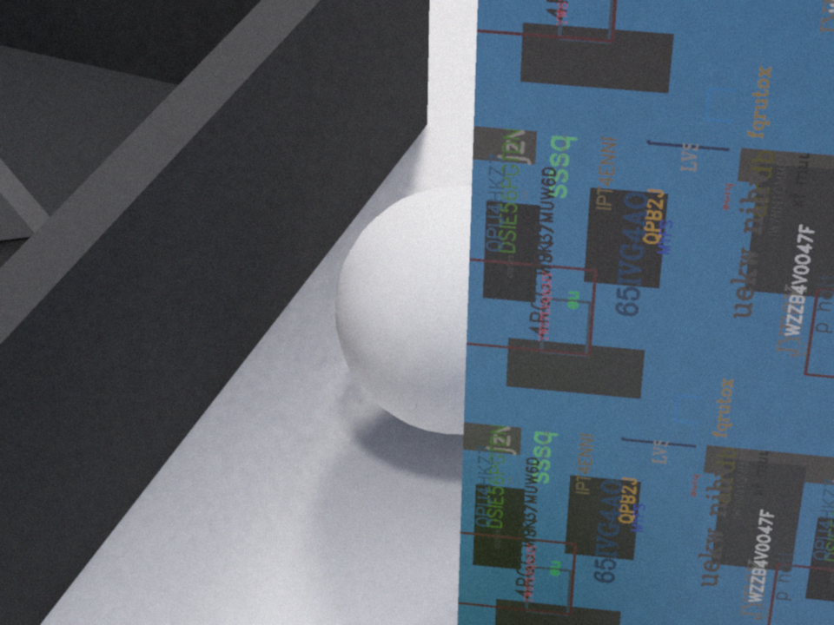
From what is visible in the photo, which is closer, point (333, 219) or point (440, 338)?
point (440, 338)

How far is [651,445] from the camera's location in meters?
0.369

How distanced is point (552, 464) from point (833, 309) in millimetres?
56

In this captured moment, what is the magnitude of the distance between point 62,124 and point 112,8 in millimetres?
38

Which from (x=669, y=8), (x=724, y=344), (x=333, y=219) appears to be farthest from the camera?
(x=333, y=219)

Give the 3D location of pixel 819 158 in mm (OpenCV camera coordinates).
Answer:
(60, -23, 333)

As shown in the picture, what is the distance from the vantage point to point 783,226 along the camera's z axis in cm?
34.0

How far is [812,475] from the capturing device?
368 millimetres

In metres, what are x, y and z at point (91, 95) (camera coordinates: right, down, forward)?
(-0.093, -0.062, 0.637)

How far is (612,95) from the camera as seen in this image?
0.331 m

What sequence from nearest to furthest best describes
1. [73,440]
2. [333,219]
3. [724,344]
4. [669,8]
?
[669,8] < [724,344] < [73,440] < [333,219]

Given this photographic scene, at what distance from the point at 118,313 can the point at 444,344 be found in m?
0.071

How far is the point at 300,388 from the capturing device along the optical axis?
53.4cm

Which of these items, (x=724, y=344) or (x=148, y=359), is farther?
(x=148, y=359)

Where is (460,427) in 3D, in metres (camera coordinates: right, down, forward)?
(0.010, 0.026, 0.502)

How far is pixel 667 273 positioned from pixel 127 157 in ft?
0.540

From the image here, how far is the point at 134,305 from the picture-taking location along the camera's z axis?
18.69 inches

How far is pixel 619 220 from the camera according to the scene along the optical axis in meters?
0.344

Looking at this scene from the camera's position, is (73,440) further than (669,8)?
Yes

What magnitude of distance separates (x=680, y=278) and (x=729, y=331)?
13 millimetres

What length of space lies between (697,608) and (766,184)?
8.8cm

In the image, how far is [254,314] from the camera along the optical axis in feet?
1.775

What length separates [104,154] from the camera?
2.006ft
